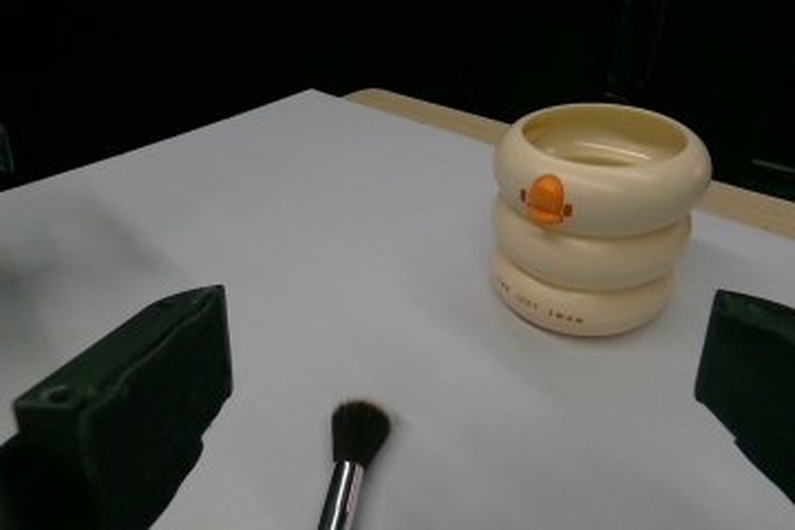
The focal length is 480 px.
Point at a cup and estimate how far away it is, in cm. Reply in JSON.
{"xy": [597, 215], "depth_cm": 21.0}
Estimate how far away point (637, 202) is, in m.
0.207
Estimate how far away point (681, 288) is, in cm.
28.5
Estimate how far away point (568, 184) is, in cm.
20.9
